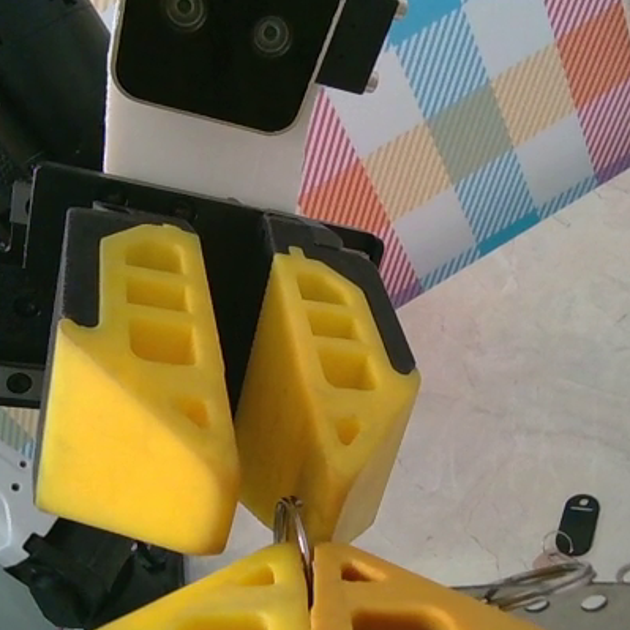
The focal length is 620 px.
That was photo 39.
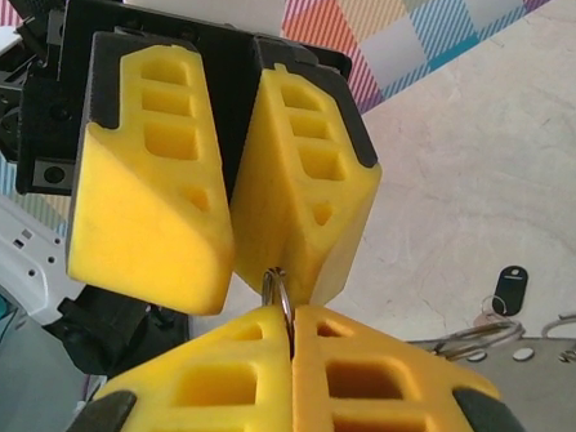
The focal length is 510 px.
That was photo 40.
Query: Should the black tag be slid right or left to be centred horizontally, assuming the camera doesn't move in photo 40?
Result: left
